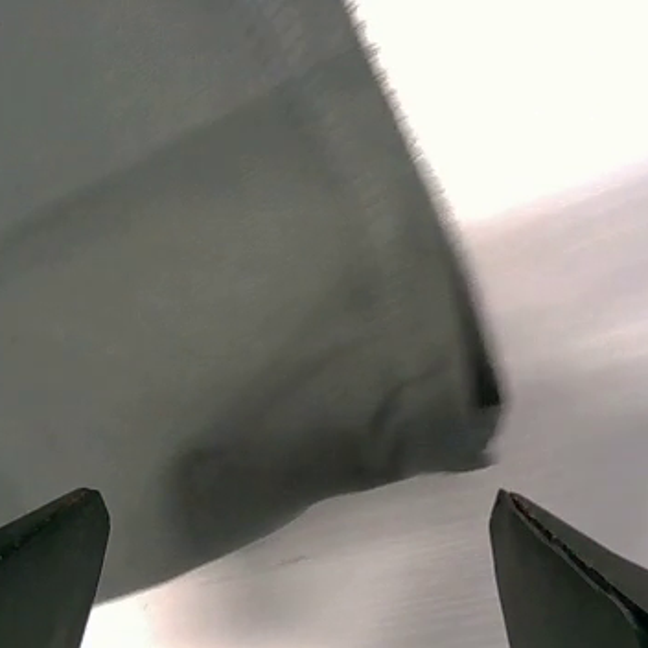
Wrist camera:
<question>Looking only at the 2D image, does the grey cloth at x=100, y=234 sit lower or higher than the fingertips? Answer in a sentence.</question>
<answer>In the 2D image, the grey cloth at x=100, y=234 appears higher than the fingertips.</answer>
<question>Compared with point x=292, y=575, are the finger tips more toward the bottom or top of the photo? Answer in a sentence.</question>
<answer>The finger tips are closer to the top edge than point x=292, y=575.</answer>
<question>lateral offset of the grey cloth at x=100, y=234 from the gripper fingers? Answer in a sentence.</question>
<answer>Taken left-right from the claw, the grey cloth at x=100, y=234 is located 1.8 in left.</answer>
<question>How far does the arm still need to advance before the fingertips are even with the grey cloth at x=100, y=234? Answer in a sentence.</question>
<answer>The along-axis distance from the fingertips to the grey cloth at x=100, y=234 works out to 2.2 in.</answer>
